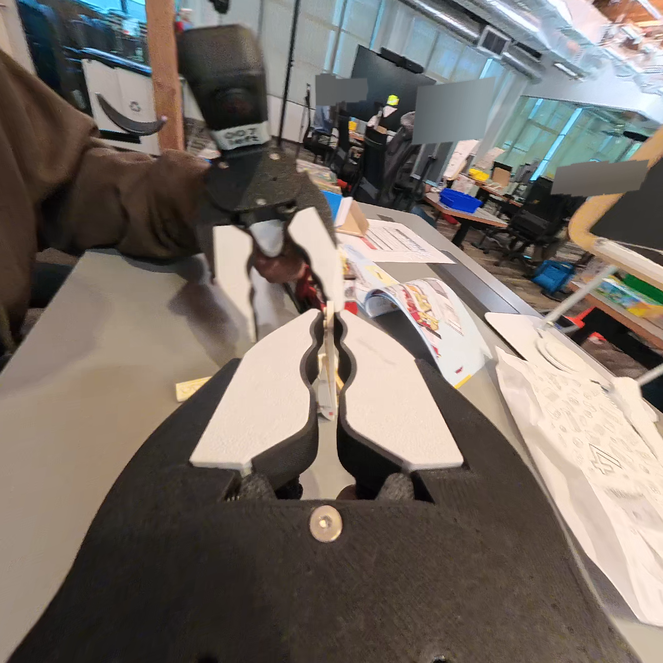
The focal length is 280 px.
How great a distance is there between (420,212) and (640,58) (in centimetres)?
548.9

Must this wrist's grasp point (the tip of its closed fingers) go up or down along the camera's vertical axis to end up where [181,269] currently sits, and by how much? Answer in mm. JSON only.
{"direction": "up", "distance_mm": 70}

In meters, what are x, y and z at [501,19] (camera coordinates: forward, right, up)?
(4.359, 2.671, 4.895)

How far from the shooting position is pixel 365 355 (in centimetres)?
9.8

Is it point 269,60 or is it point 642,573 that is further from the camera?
point 269,60

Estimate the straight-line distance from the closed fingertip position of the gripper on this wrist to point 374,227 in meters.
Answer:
0.62

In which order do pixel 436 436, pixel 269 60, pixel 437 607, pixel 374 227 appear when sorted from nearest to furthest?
pixel 437 607 < pixel 436 436 < pixel 374 227 < pixel 269 60

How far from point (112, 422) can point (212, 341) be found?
0.10 metres

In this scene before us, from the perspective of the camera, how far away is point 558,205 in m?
3.15

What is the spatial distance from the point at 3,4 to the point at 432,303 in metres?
4.49

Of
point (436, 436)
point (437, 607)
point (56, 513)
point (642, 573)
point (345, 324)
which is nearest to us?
point (437, 607)

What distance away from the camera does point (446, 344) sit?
34.5 cm

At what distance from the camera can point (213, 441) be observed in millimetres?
68

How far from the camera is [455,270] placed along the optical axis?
2.053 ft

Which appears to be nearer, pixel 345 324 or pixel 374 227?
pixel 345 324

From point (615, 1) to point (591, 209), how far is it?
6613 mm

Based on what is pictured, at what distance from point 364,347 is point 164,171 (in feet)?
1.04

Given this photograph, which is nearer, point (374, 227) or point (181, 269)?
point (181, 269)

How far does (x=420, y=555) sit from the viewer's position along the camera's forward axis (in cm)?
4.6

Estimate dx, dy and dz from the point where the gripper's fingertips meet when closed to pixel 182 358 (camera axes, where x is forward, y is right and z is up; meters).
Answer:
(0.108, -0.134, -0.033)

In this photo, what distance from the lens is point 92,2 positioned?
3410 millimetres

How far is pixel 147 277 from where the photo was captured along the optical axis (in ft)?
1.06

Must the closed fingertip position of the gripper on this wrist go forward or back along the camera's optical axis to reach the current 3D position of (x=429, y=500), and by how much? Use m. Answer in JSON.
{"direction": "back", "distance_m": 0.087}

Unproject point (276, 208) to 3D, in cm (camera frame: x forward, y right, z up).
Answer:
(21.9, -4.3, 9.7)

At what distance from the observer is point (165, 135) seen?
7.746ft

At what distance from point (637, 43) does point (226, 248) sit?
738.9 centimetres

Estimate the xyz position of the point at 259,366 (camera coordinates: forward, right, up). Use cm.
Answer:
(9.2, -2.4, -1.2)
